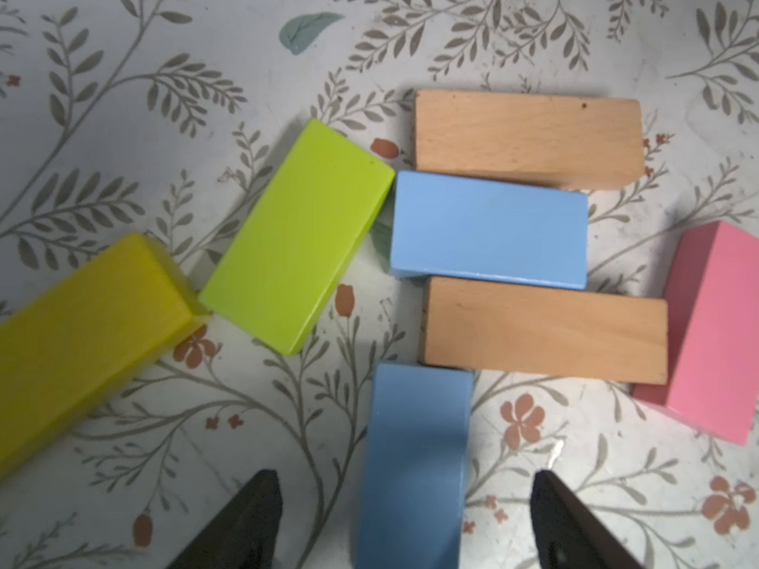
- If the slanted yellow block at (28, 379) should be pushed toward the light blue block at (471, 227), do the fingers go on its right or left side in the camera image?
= left
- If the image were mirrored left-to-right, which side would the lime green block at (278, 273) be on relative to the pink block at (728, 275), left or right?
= right
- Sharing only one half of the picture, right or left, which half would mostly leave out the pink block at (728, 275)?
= left
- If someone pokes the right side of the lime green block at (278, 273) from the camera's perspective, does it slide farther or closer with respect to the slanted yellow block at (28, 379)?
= closer
